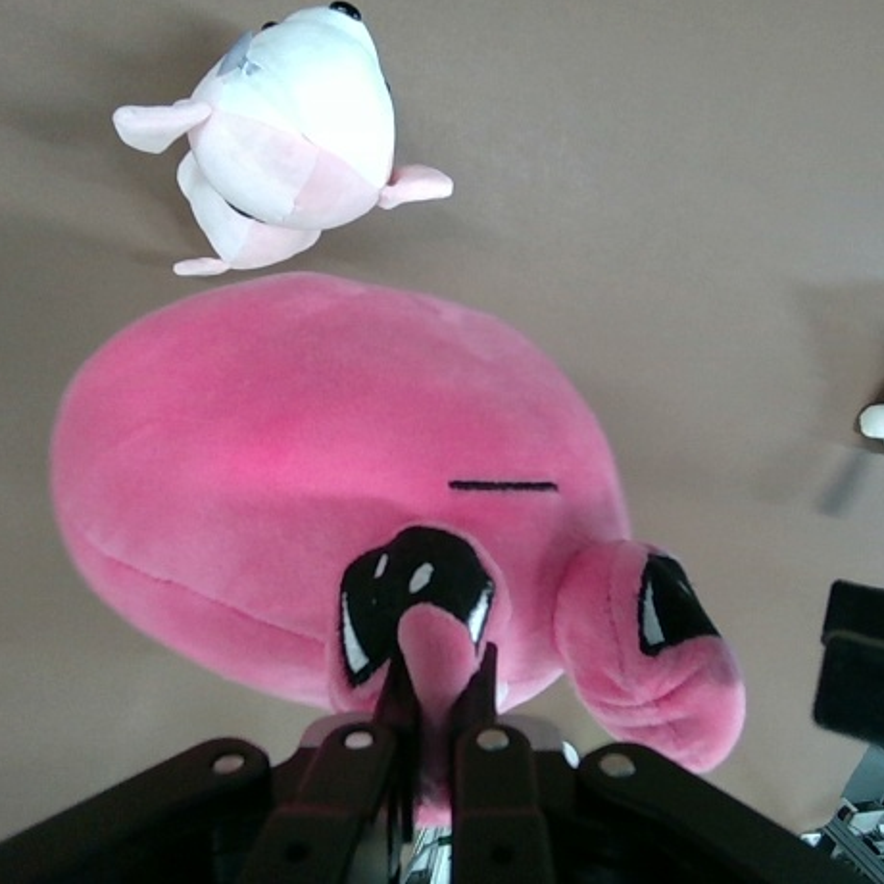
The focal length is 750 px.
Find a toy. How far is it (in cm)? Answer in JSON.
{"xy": [289, 120], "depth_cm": 34.5}
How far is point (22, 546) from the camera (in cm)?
51.9
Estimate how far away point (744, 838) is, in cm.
9.4
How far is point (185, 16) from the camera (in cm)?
44.6
